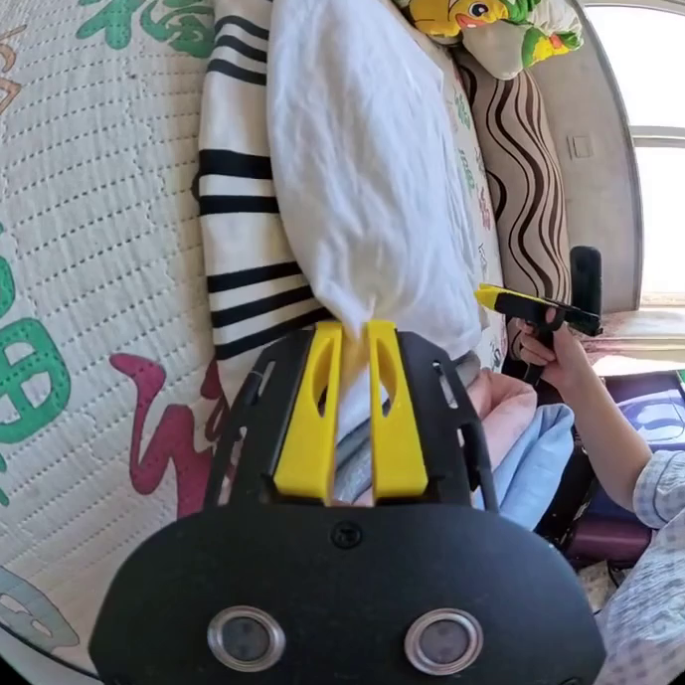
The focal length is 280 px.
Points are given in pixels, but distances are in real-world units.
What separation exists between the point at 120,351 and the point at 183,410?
4.8 centimetres

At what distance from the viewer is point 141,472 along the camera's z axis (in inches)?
4.99

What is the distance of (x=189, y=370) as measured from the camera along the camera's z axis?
0.15 m

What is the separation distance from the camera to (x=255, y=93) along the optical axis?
4.89 inches

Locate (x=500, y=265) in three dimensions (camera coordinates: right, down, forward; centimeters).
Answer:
(49.3, -23.1, 76.1)

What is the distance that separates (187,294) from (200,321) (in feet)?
0.06

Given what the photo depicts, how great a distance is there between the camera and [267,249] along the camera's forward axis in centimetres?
15.8

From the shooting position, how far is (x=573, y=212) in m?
0.83

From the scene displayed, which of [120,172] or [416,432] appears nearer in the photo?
[416,432]

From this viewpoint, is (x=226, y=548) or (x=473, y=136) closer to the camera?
(x=226, y=548)

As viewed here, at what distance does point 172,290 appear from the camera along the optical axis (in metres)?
0.14

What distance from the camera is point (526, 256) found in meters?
0.73

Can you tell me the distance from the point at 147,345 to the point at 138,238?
5.6cm

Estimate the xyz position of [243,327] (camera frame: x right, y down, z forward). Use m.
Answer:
(-0.057, -0.008, 0.155)

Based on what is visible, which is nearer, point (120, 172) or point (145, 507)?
point (120, 172)

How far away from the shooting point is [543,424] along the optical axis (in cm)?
28.3

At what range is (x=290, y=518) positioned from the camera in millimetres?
53

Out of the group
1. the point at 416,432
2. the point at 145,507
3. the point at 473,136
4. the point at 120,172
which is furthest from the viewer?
the point at 473,136

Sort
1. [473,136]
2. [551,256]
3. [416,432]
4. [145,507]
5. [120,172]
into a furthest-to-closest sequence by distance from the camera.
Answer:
[551,256] > [473,136] > [145,507] > [120,172] > [416,432]

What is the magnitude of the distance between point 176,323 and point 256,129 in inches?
4.90

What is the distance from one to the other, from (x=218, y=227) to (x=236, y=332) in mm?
60

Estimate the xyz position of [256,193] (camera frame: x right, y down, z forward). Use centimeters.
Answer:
(-5.2, -8.8, 14.7)

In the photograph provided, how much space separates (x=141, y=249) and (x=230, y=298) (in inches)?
2.22
